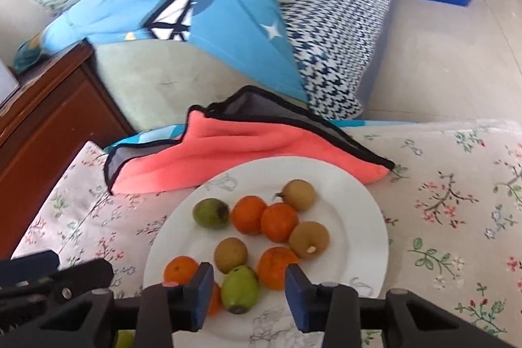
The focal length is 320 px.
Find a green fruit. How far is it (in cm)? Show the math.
Position in the image: (240, 289)
Opposite edges: (231, 269), (247, 311)
Apparent size = √((247 − 231)² + (311 − 269)²) = 45 px
True size ≈ 3.3 cm
Depth = focal length × true size ÷ apparent size = 320 × 3.3 ÷ 45 = 23.5 cm
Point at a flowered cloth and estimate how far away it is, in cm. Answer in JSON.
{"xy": [464, 208], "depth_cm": 21.4}
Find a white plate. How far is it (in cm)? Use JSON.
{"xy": [362, 208], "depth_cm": 23.7}
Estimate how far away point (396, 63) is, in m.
0.934
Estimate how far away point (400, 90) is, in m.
0.836
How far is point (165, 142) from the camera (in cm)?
40.9
